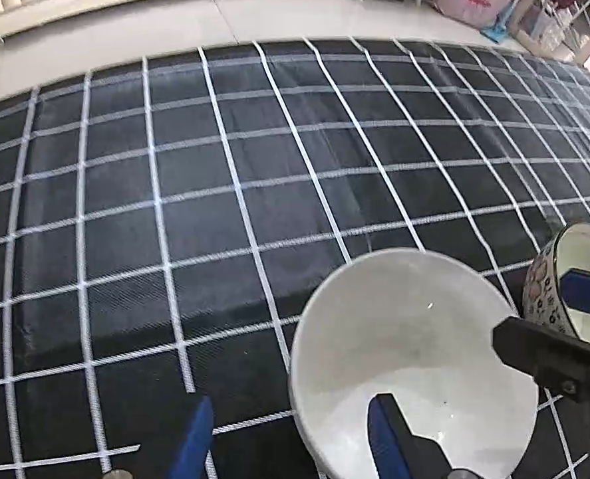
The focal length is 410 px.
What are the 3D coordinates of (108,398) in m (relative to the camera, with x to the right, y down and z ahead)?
(-0.094, 0.077, 0.177)

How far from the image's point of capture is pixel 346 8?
53.38 inches

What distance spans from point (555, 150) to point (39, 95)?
487mm

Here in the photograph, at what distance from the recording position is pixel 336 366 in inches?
7.14

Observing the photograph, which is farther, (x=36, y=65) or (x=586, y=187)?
(x=36, y=65)

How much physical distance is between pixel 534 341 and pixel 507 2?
1878mm

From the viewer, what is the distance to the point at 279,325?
0.211 m

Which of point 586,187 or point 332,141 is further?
point 586,187

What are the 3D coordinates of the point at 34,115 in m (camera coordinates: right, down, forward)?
(-0.214, -0.111, 0.279)

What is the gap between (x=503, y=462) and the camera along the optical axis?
133 mm

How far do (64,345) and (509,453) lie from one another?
0.732 feet

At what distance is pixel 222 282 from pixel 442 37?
1536 millimetres

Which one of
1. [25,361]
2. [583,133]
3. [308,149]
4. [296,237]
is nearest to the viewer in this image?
[25,361]

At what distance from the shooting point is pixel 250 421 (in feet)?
0.596

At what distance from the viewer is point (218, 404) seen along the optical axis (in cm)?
18.4

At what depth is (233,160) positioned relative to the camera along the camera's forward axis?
270mm

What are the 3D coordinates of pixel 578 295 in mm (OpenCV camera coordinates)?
(125, 20, 147)

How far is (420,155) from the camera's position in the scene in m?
0.299

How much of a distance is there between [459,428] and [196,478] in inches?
5.53

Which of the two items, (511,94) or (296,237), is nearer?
(296,237)

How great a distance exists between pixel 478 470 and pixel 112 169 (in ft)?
0.896

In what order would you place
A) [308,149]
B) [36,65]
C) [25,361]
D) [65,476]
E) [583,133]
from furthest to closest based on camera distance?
[36,65], [583,133], [308,149], [25,361], [65,476]

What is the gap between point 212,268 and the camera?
0.736 ft
